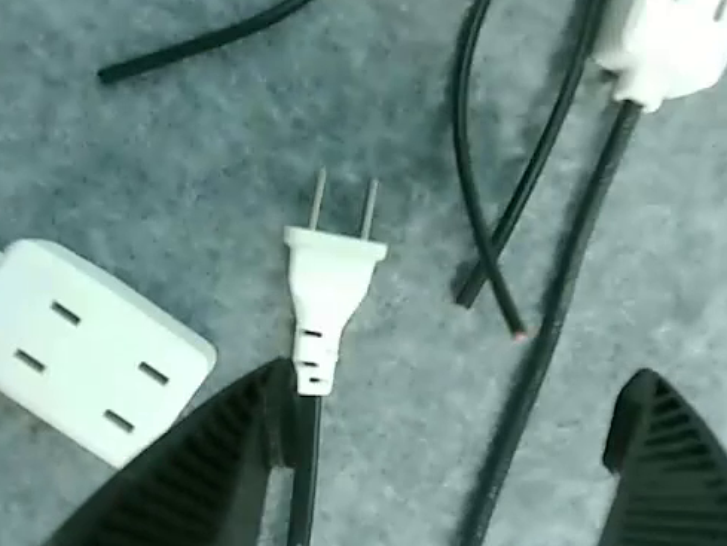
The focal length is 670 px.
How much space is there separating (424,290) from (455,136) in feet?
0.128

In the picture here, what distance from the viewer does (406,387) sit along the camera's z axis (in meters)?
0.168

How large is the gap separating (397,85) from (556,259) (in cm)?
6.0

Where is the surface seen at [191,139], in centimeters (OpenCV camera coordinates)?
(-4.1, -3.2, 15.7)

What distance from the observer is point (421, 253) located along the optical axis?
0.167m

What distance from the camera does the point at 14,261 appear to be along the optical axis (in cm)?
13.6

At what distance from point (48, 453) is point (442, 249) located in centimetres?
10.4

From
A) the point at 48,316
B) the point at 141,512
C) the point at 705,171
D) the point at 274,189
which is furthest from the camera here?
the point at 705,171

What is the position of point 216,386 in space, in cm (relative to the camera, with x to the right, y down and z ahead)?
(-3.5, 2.7, 16.0)

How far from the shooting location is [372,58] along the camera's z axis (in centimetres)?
16.4

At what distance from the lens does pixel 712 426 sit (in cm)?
18.3

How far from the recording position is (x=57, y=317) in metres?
0.136

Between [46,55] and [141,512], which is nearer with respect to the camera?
[141,512]

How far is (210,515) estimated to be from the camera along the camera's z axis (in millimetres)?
90

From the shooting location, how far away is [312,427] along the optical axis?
16.3 cm

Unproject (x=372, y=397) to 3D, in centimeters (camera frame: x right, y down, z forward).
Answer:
(0.2, 3.1, 16.7)

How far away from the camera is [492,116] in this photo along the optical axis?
0.557 ft

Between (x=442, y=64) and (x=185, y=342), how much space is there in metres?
0.092

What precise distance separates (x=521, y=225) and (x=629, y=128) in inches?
1.43

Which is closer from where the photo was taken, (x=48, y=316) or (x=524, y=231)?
(x=48, y=316)

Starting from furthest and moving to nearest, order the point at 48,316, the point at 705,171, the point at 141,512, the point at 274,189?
the point at 705,171 > the point at 274,189 > the point at 48,316 > the point at 141,512

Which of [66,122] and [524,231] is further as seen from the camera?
[524,231]
